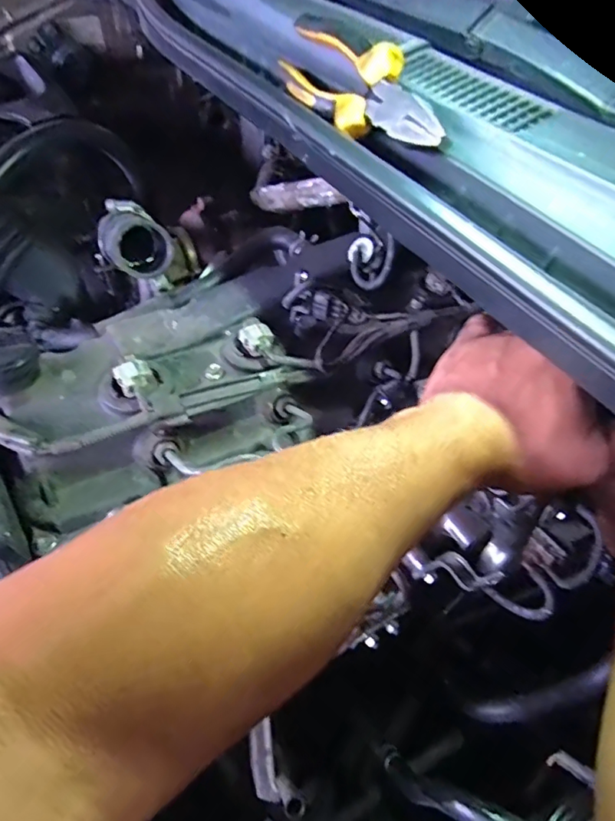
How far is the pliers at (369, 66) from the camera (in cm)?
32.5
